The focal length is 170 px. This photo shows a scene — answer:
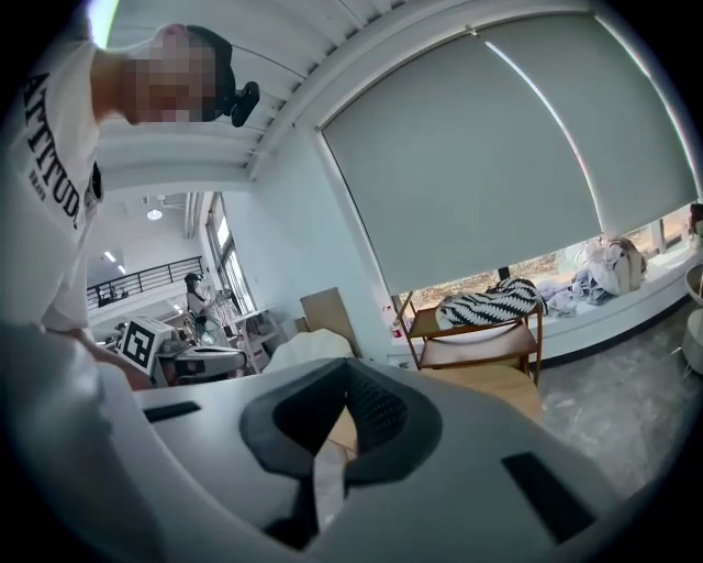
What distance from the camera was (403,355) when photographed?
1273 mm

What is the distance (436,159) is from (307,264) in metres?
1.42

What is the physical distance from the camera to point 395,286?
1.38 m

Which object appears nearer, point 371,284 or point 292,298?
point 371,284

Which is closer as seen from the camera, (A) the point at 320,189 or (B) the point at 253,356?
(A) the point at 320,189

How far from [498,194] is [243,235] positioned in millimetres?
3076

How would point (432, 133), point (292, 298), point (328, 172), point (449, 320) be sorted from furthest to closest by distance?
point (292, 298) → point (328, 172) → point (432, 133) → point (449, 320)

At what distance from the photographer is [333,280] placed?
149.6 cm

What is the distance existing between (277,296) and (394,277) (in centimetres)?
159.5

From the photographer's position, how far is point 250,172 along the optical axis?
5.529 feet

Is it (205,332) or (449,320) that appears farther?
(205,332)

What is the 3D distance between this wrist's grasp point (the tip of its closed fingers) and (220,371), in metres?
0.21

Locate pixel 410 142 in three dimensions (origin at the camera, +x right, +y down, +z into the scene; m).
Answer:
(0.430, -0.997, 0.975)

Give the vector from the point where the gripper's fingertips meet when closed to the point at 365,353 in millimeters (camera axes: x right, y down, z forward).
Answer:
(141, 657, 1403)

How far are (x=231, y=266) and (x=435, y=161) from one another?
4838 mm

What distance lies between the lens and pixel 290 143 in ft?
4.45

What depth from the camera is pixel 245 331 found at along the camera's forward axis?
1.60 metres

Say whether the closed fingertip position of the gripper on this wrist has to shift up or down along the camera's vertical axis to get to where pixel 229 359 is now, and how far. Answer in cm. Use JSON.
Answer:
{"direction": "down", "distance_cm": 6.2}

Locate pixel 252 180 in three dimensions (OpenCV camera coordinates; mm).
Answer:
(-1295, -1286, 1804)

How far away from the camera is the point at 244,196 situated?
6.789 ft

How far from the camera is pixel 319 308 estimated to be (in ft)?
5.61

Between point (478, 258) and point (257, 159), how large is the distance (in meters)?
2.40

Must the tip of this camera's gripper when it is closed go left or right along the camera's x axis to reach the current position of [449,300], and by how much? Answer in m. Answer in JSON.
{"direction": "right", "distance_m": 0.555}

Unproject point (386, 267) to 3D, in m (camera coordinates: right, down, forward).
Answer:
(0.295, -0.097, 1.391)

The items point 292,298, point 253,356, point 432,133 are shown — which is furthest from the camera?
point 292,298

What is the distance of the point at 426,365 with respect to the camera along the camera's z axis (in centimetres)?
82.8

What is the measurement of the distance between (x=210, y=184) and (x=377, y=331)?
7.883 ft
